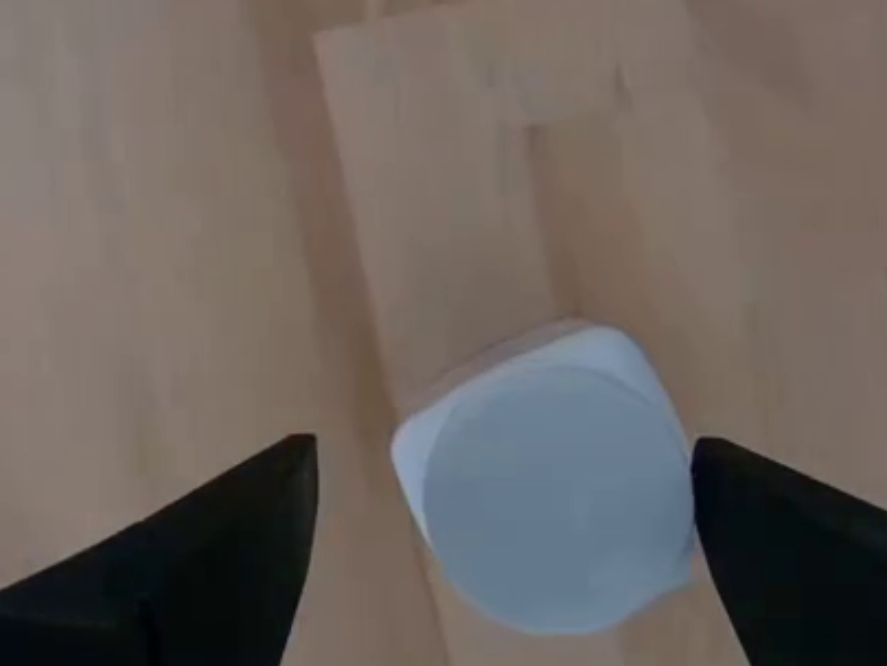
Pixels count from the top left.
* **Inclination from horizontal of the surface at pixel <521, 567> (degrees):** 1
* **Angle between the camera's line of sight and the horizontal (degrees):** 86
